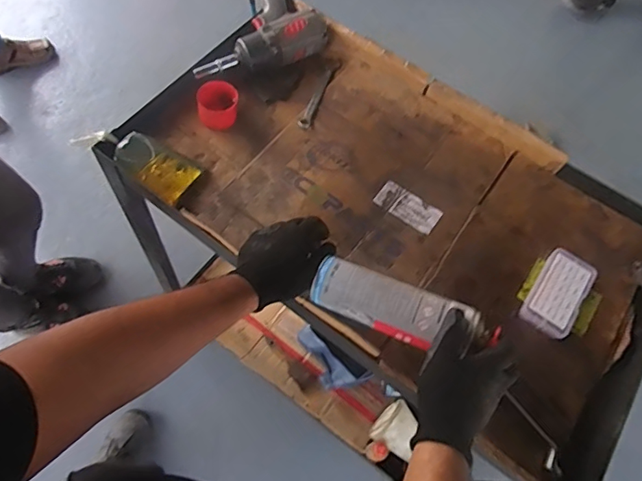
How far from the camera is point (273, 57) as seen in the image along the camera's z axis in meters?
0.855

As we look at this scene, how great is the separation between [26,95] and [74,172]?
1.771ft

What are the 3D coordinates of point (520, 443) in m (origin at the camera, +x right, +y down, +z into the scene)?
(0.258, 0.263, 0.670)

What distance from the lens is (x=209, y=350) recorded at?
142.3cm

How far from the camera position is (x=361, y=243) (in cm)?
75.0

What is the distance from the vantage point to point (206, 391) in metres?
1.404

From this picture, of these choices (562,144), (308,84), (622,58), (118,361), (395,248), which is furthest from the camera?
(622,58)

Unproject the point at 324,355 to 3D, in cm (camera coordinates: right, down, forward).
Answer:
(0.7, 31.5, 137.6)

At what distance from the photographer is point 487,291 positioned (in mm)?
738

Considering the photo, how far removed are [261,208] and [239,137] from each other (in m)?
0.144

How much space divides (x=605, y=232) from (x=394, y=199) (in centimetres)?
33.4

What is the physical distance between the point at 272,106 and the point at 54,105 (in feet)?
4.635

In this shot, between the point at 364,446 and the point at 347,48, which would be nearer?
the point at 347,48

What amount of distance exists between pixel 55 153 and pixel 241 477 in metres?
1.296

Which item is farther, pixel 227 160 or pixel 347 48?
pixel 347 48

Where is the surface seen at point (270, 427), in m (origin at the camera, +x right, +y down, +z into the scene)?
(-0.143, 0.519, 1.389)

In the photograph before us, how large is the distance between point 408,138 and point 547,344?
1.254ft

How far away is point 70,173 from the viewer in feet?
5.545

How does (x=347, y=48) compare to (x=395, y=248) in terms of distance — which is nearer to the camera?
(x=395, y=248)

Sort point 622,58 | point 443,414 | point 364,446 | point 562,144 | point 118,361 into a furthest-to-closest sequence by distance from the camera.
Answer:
point 622,58 > point 562,144 > point 364,446 > point 443,414 > point 118,361

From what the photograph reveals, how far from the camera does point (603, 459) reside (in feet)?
2.073

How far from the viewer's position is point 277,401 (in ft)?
4.587

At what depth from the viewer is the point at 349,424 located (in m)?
1.362
